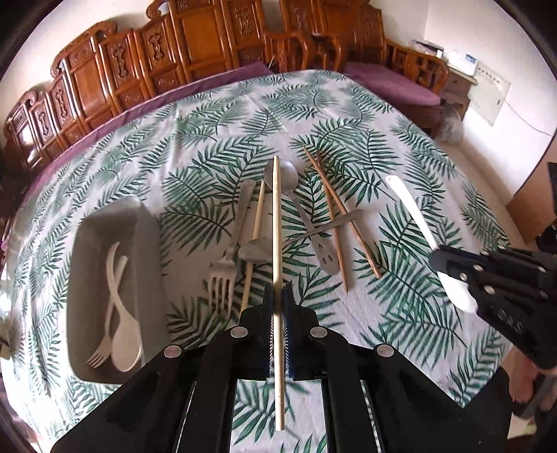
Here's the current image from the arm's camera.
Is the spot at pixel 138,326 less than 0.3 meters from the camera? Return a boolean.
True
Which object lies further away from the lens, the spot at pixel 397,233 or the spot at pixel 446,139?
The spot at pixel 446,139
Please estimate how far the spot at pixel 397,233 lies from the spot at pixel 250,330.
Roughly 0.216 meters
